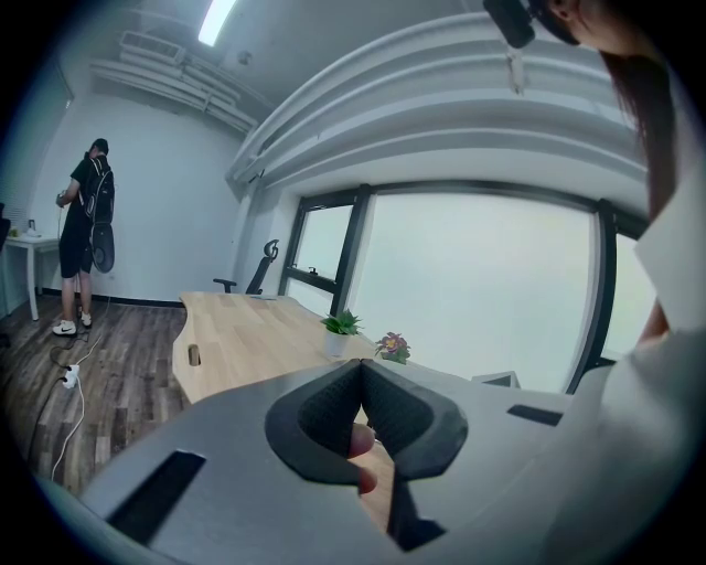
> Could you estimate how far point [423, 211] is from the camera?
1.09 meters.
> Looking at this photo, what's the depth of point [248, 244]?
2.08 meters.
> How far does point [244, 230] lie from the point of view of this shot?
2.00 meters.
> Based on this photo, what's the distance between point [344, 280] and point [293, 334]?
0.69 meters.
> Estimate the true distance between point [244, 230] and point [256, 258].
0.60 meters.
